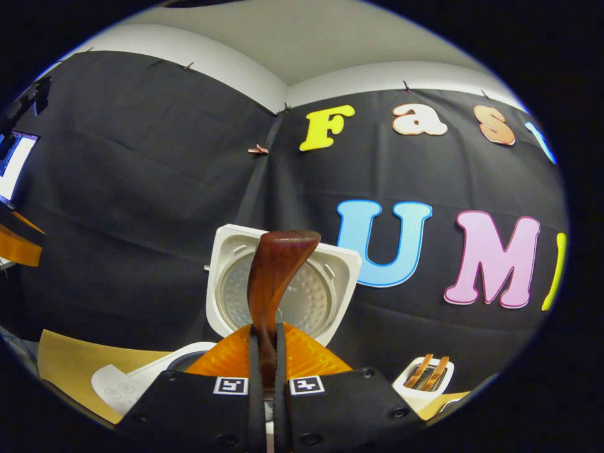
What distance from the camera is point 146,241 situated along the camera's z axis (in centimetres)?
76.7

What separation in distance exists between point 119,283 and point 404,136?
1498 mm

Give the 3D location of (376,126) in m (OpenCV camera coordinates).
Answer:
(0.357, -0.502, 0.755)

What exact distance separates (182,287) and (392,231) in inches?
37.29

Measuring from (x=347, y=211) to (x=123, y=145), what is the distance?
1.052 metres

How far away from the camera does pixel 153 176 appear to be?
0.720m

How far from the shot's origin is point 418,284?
0.514 meters

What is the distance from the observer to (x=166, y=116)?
701mm

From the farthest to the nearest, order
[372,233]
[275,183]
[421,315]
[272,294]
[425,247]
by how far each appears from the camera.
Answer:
[275,183] > [372,233] > [425,247] > [421,315] > [272,294]

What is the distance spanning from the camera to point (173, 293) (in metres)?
0.806

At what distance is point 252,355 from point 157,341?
1.205 meters

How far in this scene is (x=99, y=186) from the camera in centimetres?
54.3

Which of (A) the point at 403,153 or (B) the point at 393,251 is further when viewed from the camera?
(A) the point at 403,153

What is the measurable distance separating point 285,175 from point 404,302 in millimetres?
730

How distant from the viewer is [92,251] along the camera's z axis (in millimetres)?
516

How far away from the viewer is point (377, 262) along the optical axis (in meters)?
0.622

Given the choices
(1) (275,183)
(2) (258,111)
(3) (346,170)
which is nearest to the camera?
(3) (346,170)

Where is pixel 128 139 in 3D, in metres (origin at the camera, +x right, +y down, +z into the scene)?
(-0.772, -0.483, 0.583)

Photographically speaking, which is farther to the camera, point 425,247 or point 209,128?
point 209,128

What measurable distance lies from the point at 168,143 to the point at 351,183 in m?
0.866

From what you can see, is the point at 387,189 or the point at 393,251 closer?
the point at 393,251

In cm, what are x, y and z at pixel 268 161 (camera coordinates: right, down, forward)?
(-15.8, -37.7, 96.7)

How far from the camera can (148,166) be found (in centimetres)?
69.3
